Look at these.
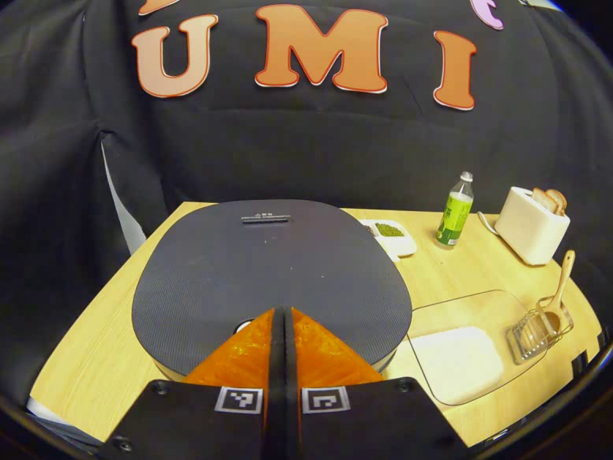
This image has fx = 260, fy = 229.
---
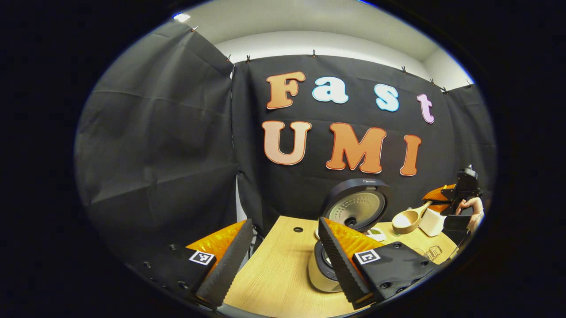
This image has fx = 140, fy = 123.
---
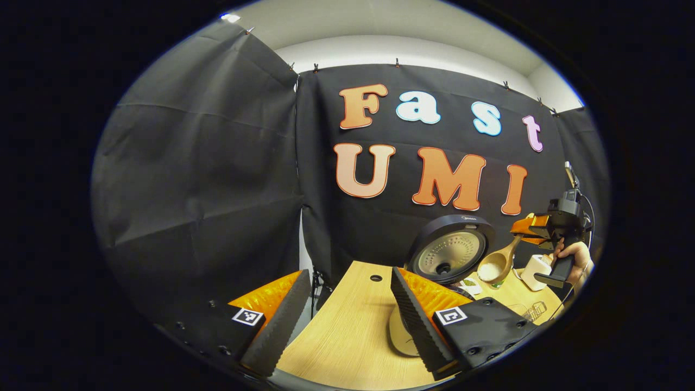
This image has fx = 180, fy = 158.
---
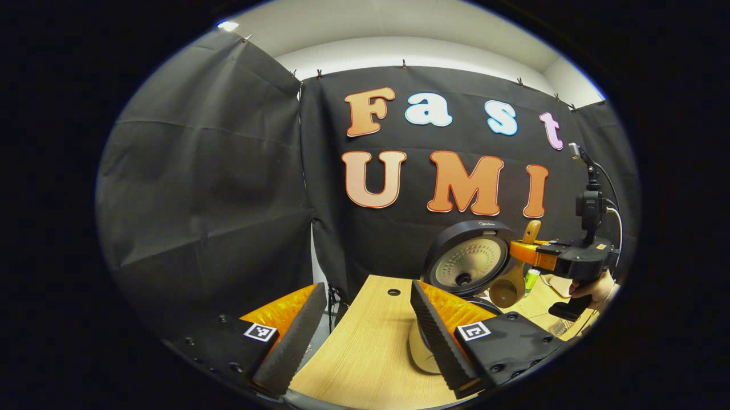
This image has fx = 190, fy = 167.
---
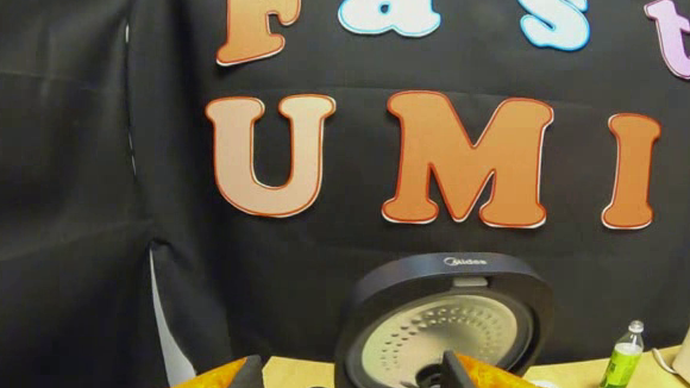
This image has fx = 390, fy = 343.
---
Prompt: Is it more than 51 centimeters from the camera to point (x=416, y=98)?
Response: yes

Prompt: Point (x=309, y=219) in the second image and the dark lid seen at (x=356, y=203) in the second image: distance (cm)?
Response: Point (x=309, y=219) in the second image and the dark lid seen at (x=356, y=203) in the second image sit about 62.0 centimeters from each other.

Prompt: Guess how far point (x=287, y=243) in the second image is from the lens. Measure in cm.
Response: Looking through the camera, point (x=287, y=243) in the second image is about 57.5 centimeters away.

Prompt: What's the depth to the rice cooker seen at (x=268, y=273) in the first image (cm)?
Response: The depth of the rice cooker seen at (x=268, y=273) in the first image is 18.9 centimeters.

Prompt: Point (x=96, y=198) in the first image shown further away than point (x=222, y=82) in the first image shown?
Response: yes

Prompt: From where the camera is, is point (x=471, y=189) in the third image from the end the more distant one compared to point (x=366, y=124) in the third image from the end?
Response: no

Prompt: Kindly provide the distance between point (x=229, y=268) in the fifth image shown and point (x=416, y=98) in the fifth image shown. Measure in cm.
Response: The straight-line distance between point (x=229, y=268) in the fifth image shown and point (x=416, y=98) in the fifth image shown is 66.8 centimeters.

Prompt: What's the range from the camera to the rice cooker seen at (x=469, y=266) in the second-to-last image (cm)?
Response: In camera coordinates, the rice cooker seen at (x=469, y=266) in the second-to-last image has a depth of 35.4 centimeters.

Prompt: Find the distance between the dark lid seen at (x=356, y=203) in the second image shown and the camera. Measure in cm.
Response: By my estimate, the dark lid seen at (x=356, y=203) in the second image shown is 35.3 centimeters from the camera.

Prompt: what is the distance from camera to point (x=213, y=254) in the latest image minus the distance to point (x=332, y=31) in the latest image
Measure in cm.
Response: Depth-wise, point (x=213, y=254) in the latest image exceeds point (x=332, y=31) in the latest image by 14.6 centimeters.

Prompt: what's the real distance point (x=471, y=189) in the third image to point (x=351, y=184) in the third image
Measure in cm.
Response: A straight line from point (x=471, y=189) in the third image to point (x=351, y=184) in the third image would be 63.7 centimeters long.

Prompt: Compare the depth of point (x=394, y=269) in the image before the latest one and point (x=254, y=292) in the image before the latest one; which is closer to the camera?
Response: Looking at point (x=394, y=269) in the image before the latest one and point (x=254, y=292) in the image before the latest one, the camera sits closer to point (x=254, y=292) in the image before the latest one.

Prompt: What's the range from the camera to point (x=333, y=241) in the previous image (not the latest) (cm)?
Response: Seen from the camera, point (x=333, y=241) in the previous image (not the latest) lies at a depth of 103.7 centimeters.

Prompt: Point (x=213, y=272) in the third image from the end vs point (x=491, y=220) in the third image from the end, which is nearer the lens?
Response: Between point (x=213, y=272) in the third image from the end and point (x=491, y=220) in the third image from the end, the one that comes first in depth is point (x=213, y=272) in the third image from the end.

